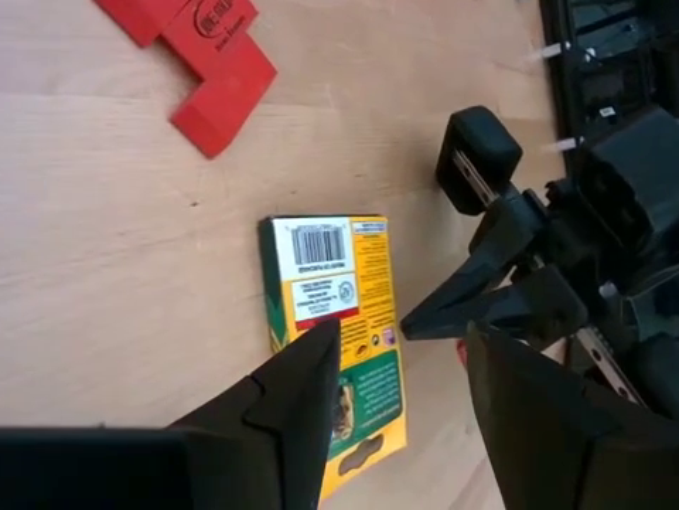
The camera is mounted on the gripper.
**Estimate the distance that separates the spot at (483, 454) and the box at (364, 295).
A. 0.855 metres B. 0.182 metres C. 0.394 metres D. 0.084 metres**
B.

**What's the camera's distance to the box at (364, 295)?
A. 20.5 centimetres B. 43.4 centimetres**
A.

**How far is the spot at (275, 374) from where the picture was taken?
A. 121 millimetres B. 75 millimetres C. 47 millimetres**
B.

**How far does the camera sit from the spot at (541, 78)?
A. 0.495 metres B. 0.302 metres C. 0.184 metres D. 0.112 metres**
A.

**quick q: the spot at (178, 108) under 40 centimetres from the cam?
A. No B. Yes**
B.

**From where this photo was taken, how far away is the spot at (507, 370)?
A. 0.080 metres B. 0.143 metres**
A.

